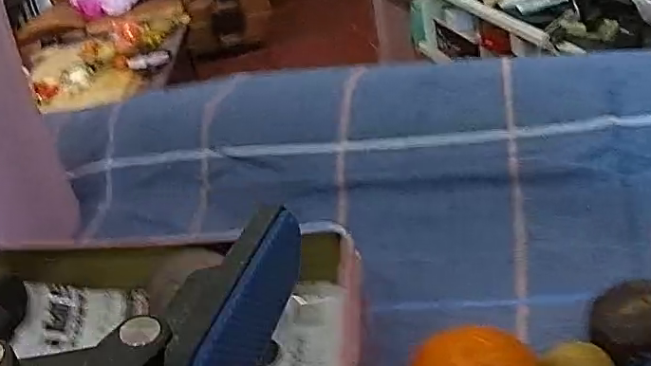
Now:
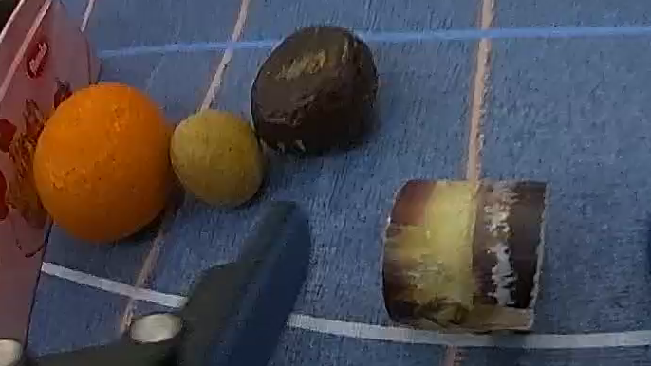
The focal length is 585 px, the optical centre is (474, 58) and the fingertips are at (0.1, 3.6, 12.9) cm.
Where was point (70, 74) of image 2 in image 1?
[368, 322]
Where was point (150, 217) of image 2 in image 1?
out of view
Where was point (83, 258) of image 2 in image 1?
out of view
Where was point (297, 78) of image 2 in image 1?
[639, 314]
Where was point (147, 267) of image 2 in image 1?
out of view
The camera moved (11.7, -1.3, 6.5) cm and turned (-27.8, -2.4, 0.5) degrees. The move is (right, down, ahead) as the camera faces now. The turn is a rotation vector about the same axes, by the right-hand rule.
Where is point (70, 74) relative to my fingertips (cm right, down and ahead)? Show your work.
Same point in image 1: (368, 322)
Lens distortion: too large to triangulate
Depth ~ 17.8 cm
Right of the camera ~ -14.9 cm
Down from the camera ~ 0.6 cm
Offset = (right, down, depth) - fingertips = (-14.9, 0.6, 17.8) - (0.1, 3.6, 12.9) = (-15.0, -3.0, 4.9) cm
Between the fingers? no
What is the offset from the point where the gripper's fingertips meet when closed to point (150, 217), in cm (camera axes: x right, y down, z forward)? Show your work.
Same point in image 1: out of view, so can't triangulate
Depth ~ 14.0 cm
Right of the camera ~ -9.0 cm
Down from the camera ~ 4.4 cm
Offset = (right, down, depth) - fingertips = (-9.0, 4.4, 14.0) - (0.1, 3.6, 12.9) = (-9.1, 0.8, 1.1) cm
Between the fingers? no
